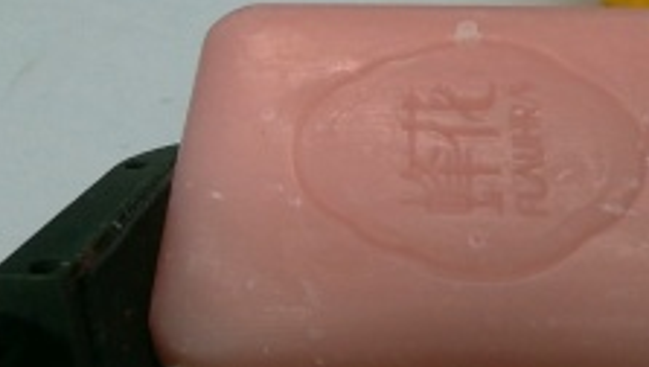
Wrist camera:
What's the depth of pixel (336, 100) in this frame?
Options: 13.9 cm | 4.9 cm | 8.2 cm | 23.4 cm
8.2 cm
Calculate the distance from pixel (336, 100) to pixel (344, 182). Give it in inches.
0.5 in
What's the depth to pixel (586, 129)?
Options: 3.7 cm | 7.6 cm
7.6 cm
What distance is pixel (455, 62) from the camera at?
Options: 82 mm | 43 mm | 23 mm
82 mm
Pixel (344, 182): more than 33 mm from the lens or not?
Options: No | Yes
Yes
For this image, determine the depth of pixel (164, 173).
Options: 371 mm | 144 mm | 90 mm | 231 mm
90 mm
